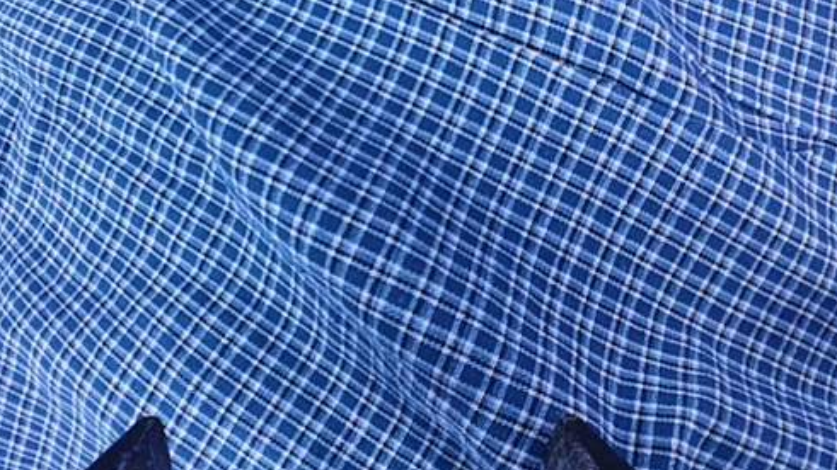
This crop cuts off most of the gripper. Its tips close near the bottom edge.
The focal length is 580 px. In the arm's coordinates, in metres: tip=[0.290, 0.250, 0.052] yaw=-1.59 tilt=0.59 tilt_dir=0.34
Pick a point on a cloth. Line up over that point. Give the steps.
Cloth: pixel (358, 111)
Going straight down, the gripper lands at: (390, 399)
Offset right in the picture ≈ -0.007 m
Offset up in the picture ≈ 0.065 m
Picture right, in the arm's axes = (cos(yaw), sin(yaw)) = (cos(-1.59), sin(-1.59)) = (-0.019, -1.000)
Picture up, in the arm's axes = (-sin(yaw), cos(yaw)) = (1.000, -0.019)
Move = offset right × picture right + offset up × picture up = -0.007 × (-0.019, -1.000) + 0.065 × (1.000, -0.019) = (0.065, 0.006) m
Target = tip + move = (0.290, 0.250) + (0.065, 0.006) = (0.355, 0.256) m
Length of the move = √(0.065² + 0.006²) = 0.065 m
Already lined up (within 0.02 m)? 0.065 ≥ 0.02, so no
